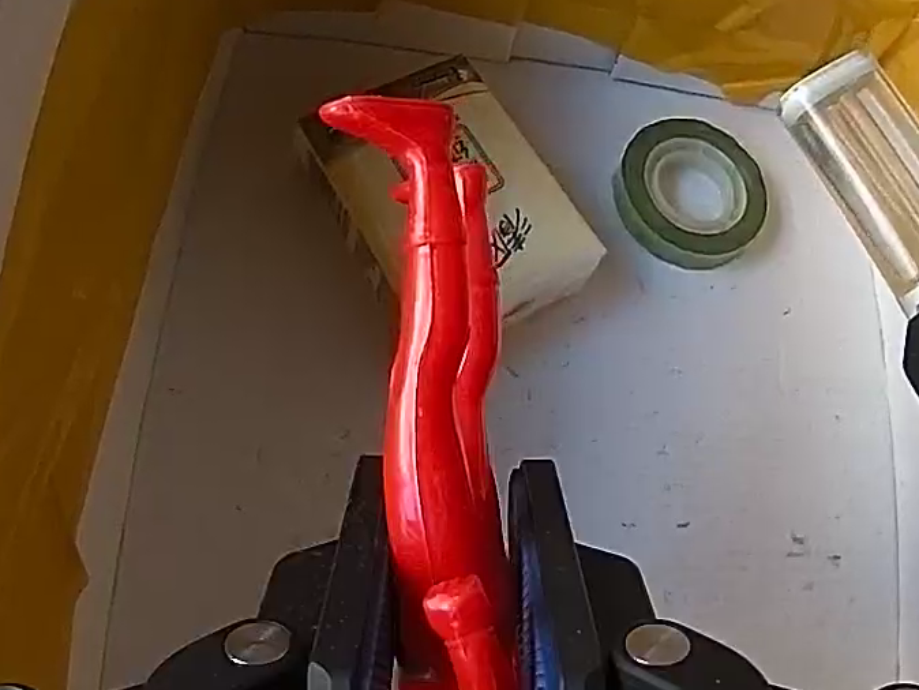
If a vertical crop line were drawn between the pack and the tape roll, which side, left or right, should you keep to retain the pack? Left
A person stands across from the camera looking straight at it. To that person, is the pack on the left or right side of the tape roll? Right
